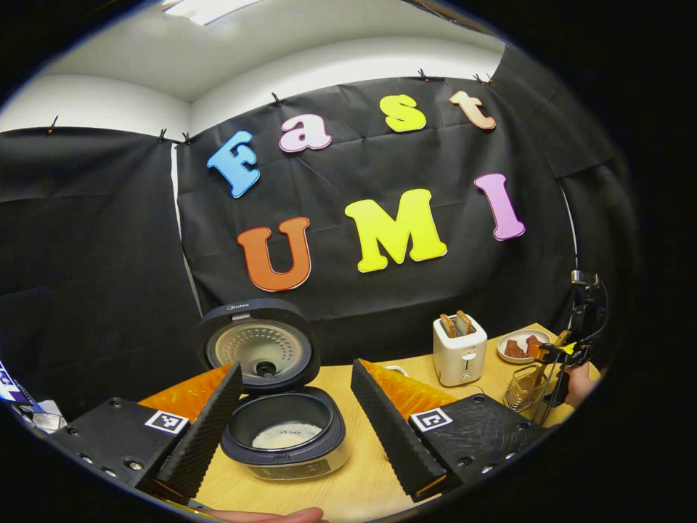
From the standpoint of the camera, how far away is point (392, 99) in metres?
0.790

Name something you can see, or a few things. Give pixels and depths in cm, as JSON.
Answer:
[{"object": "rice cooker", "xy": [283, 436], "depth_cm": 31.3}]

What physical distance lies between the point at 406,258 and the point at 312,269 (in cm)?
34.2

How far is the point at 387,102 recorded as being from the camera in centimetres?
79.5

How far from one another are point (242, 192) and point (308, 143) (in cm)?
36.9

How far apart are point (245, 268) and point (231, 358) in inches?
23.22

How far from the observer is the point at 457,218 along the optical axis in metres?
0.780

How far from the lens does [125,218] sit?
58.1 cm

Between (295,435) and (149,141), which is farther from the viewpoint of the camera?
(149,141)

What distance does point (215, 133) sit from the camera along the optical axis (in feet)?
2.808

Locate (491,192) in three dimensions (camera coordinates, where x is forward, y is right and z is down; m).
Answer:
(0.730, 0.562, -0.291)

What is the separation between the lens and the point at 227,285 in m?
0.869

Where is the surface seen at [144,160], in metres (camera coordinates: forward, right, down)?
(0.655, -0.908, -0.554)

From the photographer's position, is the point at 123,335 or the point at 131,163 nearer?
the point at 123,335

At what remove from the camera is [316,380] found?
0.622m

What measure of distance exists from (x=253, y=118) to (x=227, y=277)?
881 mm

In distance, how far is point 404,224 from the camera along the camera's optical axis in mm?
804
